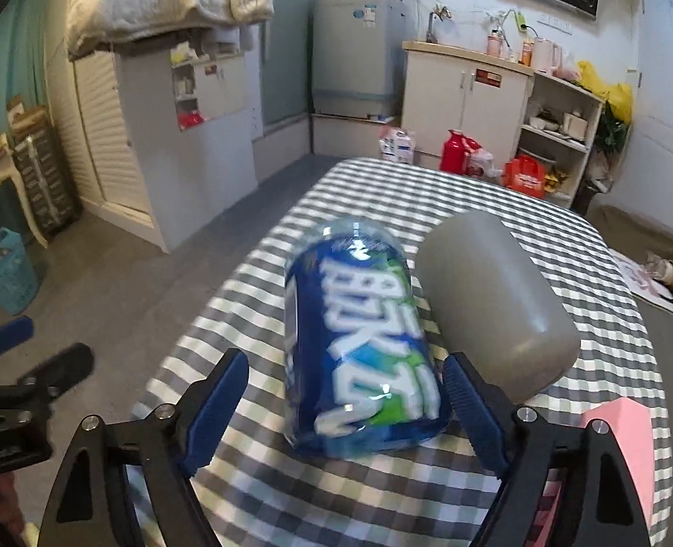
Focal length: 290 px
For the point at (350, 43) versus the point at (153, 75), closer to the camera is the point at (153, 75).
The nearer to the camera, of the point at (579, 320) and the point at (144, 220), is the point at (579, 320).
A string stretched from the point at (263, 158) to the point at (579, 320) would measure 1.559 m.
Judging by eye, the point at (567, 286) is 0.203 m from the camera.
The range from the camera to the point at (263, 158) is 1.453 m.
The z-distance from the camera to the point at (472, 396) is 0.077 m.
